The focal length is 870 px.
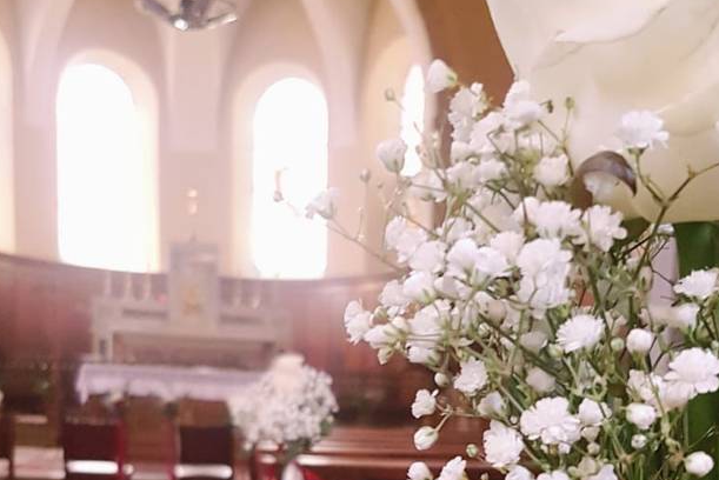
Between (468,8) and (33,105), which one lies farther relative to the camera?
(33,105)

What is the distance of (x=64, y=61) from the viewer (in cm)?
1142

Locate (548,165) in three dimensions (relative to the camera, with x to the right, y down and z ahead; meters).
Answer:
(0.12, -0.05, 0.57)

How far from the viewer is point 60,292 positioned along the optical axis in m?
10.8

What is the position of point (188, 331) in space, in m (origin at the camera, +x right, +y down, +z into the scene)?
(-1.96, 1.04, 10.16)

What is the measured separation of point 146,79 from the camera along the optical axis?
1206cm

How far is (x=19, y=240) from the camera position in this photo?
425 inches

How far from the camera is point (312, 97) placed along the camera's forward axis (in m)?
12.4

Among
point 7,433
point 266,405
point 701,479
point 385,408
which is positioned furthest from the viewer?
point 385,408

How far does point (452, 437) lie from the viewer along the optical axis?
4.50 m

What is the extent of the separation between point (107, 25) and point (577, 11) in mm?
12081

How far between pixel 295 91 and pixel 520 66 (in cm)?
1202

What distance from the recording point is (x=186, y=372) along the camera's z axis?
8832 mm

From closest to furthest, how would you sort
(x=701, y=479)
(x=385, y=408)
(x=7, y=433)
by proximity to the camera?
(x=701, y=479) → (x=7, y=433) → (x=385, y=408)

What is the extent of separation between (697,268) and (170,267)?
10.0 meters

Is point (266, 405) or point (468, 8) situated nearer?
point (266, 405)

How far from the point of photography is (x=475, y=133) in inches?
24.3

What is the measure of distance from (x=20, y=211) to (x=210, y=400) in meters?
3.88

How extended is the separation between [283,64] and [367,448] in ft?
31.9

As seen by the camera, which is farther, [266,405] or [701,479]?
[266,405]

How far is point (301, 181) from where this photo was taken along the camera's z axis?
12.3 metres

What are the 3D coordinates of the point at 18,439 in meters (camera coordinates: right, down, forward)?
(-3.55, 2.07, 9.31)

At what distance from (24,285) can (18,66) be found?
275cm
